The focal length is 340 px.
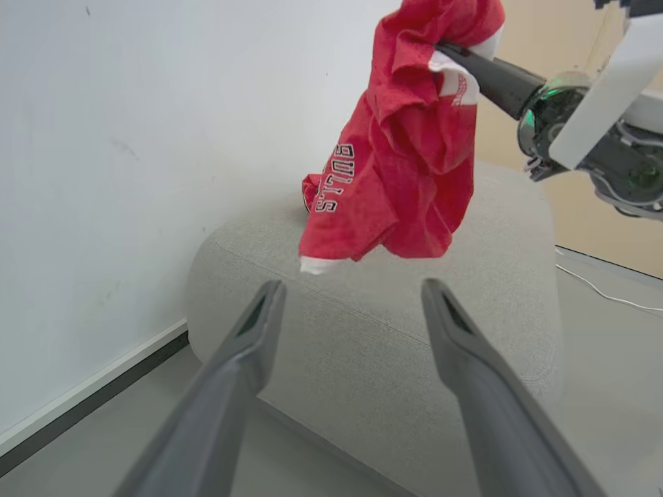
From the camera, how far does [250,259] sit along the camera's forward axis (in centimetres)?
51.8

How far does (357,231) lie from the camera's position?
270 millimetres

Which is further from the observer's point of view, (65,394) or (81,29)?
(65,394)

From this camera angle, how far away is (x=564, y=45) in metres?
1.162

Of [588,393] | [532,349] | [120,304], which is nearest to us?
[532,349]

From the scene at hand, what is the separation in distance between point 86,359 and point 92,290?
125 mm

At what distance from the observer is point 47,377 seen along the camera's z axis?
0.495 metres

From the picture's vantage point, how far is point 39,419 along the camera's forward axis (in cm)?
49.8

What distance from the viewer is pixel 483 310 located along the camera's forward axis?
440mm

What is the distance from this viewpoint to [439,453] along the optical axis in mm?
386

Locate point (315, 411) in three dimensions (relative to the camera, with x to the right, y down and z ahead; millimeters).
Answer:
(-22, 230, 465)

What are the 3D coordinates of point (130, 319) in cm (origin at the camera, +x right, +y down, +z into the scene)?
(-35.2, 12.5, 59.5)

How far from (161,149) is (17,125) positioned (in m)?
0.187

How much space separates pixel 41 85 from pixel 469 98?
0.464 metres

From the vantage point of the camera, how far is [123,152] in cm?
49.6

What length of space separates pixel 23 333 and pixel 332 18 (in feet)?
2.818

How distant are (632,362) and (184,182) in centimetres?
119.0

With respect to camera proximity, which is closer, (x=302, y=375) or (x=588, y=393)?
(x=302, y=375)

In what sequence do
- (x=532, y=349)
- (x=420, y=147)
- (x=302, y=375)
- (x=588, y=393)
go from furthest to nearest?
(x=588, y=393)
(x=302, y=375)
(x=532, y=349)
(x=420, y=147)

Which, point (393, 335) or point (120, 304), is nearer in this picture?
point (393, 335)

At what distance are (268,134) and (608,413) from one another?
0.974 meters

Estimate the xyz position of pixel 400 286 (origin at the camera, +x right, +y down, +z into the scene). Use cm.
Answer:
(9.8, 5.4, 46.8)

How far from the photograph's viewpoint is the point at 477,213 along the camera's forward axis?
0.703 meters
